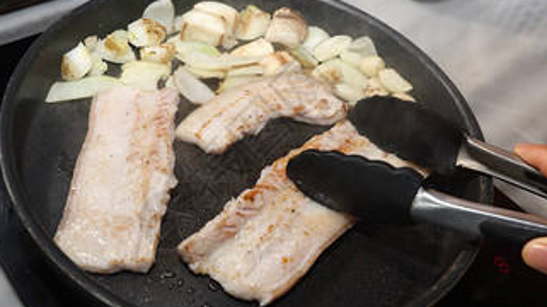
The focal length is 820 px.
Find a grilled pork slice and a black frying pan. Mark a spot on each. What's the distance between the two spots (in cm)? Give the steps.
Grilled pork slice: at (273, 227), depth ≈ 48.6 cm
Black frying pan: at (207, 181), depth ≈ 52.3 cm
Difference across the image ≈ 4.8 cm
Depth difference = 52.3 - 48.6 = 3.7 cm
Distance = √(difference across the image² + depth difference²) = √(4.8² + 3.7²) = 6.1 cm
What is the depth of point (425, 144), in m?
0.50
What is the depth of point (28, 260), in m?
0.47
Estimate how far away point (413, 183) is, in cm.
44.1
